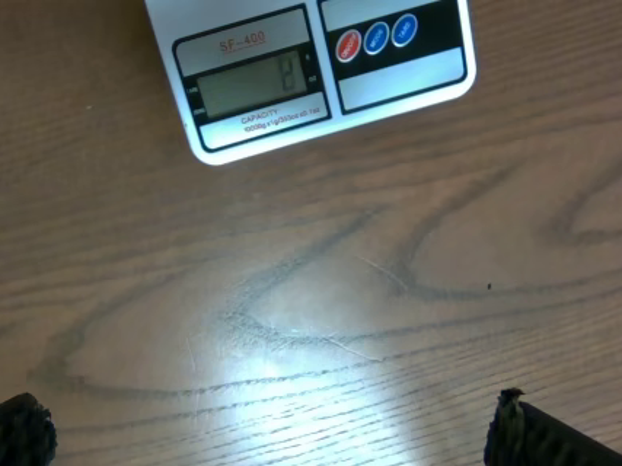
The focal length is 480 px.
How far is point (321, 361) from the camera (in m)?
0.277
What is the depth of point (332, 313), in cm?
27.3
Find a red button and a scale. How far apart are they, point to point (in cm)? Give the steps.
Red button: pixel (350, 41), depth ≈ 23.2 cm
Scale: pixel (292, 70), depth ≈ 23.3 cm
Offset across the image ≈ 3.2 cm
Depth offset = 23.3 - 23.2 = 0.1 cm
Total distance = √(offset across the image² + depth offset²) = √(3.2² + 0.1²) = 3.2 cm
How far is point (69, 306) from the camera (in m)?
0.266
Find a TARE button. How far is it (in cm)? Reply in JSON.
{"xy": [408, 24], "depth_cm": 23.2}
